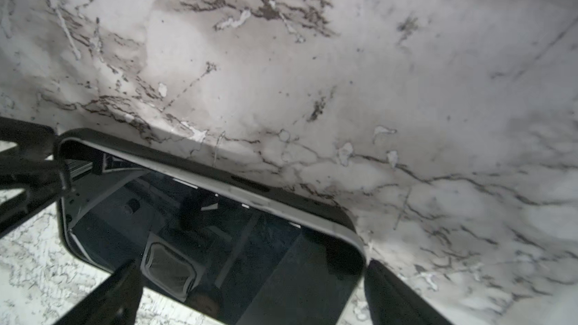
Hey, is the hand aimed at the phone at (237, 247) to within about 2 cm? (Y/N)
Y
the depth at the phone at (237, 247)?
10.1 cm
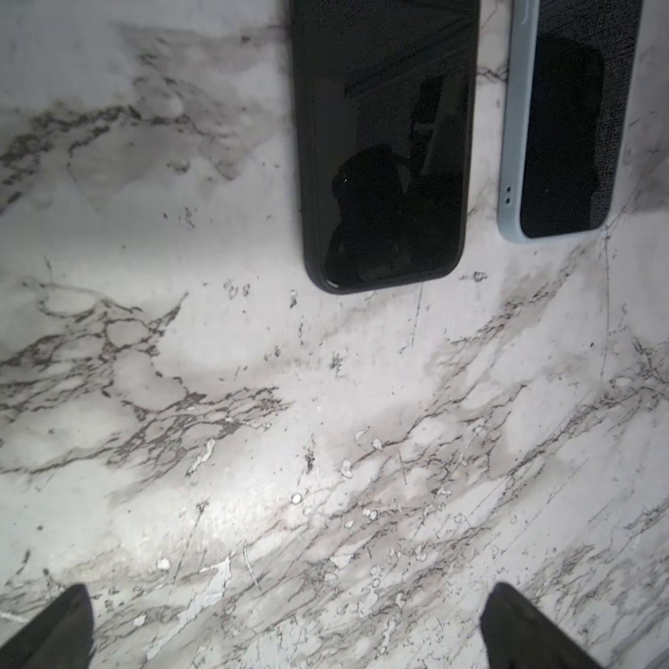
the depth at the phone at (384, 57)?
13.8 cm
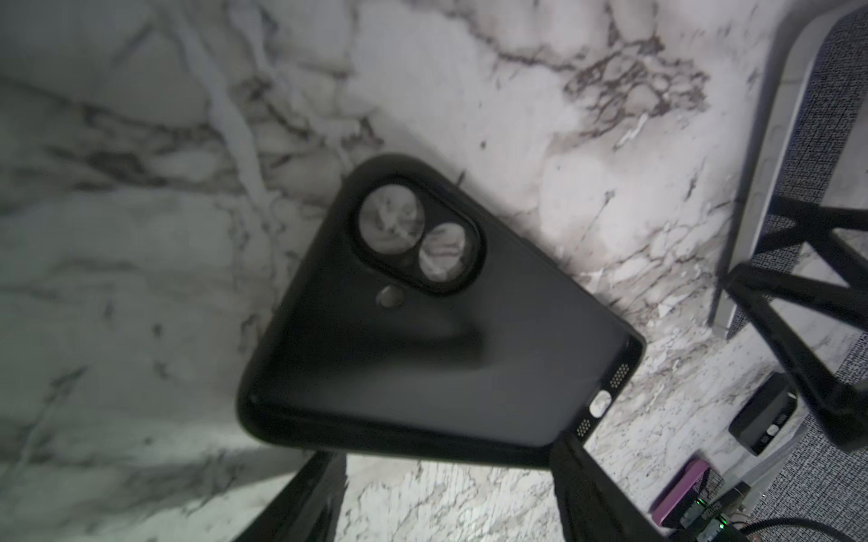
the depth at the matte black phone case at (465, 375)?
10.7 cm
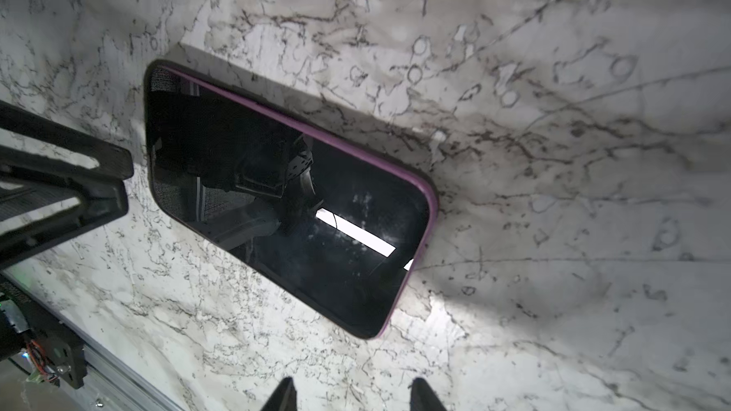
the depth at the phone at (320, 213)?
11.4 cm
